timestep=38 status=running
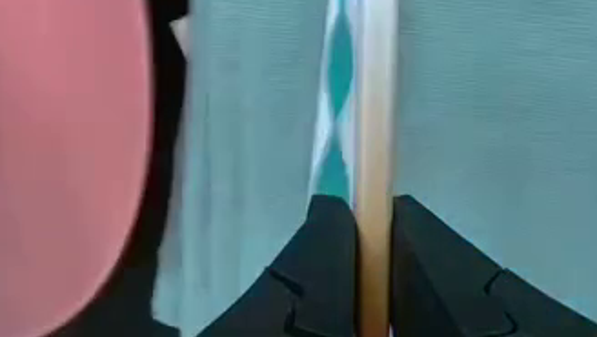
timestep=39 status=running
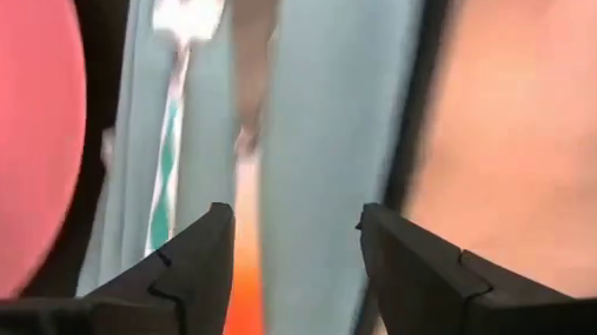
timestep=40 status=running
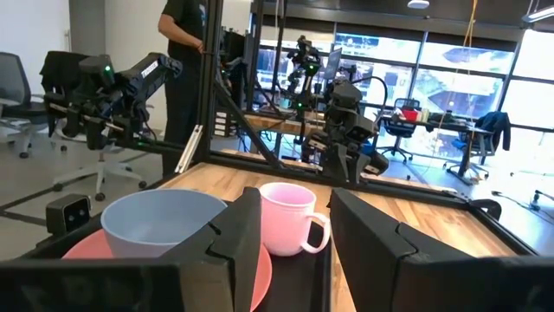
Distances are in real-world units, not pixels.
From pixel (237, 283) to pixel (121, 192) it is 276.0 centimeters.
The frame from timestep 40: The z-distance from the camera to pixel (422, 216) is 64.8 centimeters.
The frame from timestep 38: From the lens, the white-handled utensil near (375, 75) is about 9.2 centimeters away.
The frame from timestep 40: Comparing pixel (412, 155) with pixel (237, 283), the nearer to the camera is pixel (237, 283).
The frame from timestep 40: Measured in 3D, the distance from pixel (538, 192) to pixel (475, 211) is 465.0 centimeters.
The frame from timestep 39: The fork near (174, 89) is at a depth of 16.2 centimeters.
